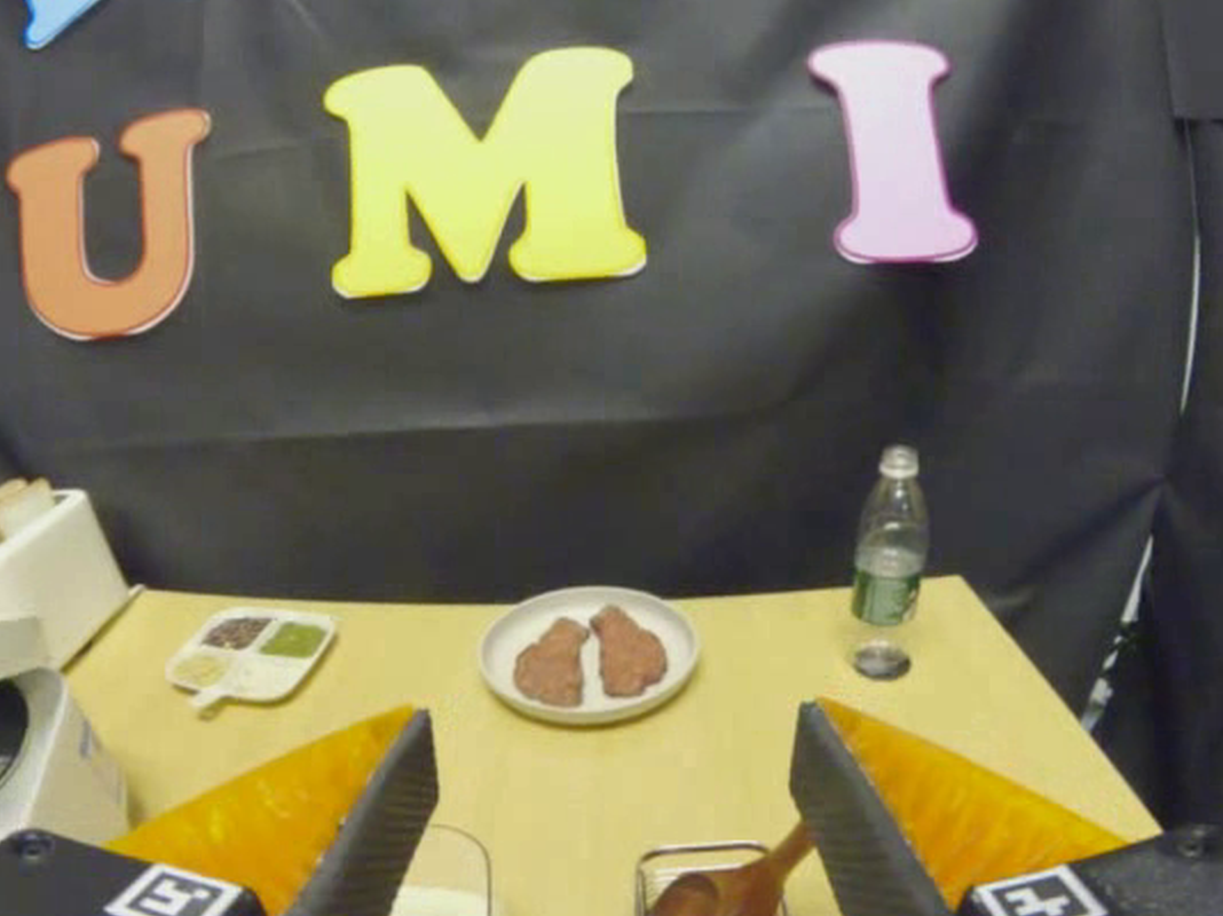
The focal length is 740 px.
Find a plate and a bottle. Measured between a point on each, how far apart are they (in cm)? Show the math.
Plate: pixel (578, 598), depth ~ 74.2 cm
Bottle: pixel (894, 518), depth ~ 57.5 cm
Gap across the image ~ 29.0 cm
Depth gap = 74.2 - 57.5 = 16.7 cm
Total distance = sqrt(gap across the image**2 + depth gap**2) = sqrt(29.0**2 + 16.7**2) = 33.5 cm
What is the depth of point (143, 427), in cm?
79.8
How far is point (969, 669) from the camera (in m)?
0.587
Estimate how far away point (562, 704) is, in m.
0.593
